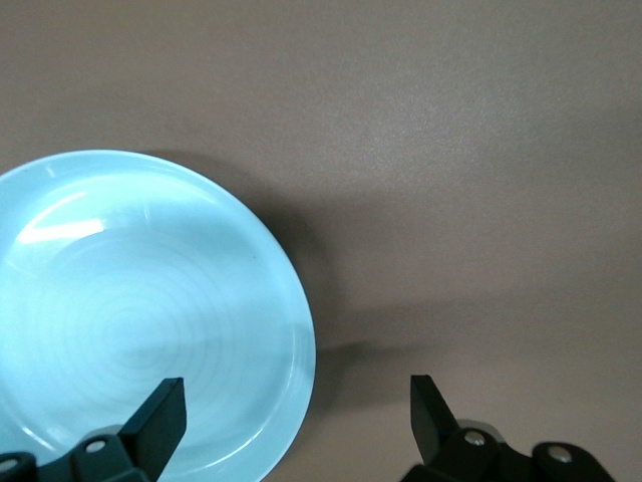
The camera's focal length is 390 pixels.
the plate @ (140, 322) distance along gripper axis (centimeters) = 3.6
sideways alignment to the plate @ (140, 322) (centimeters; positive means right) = -8.2
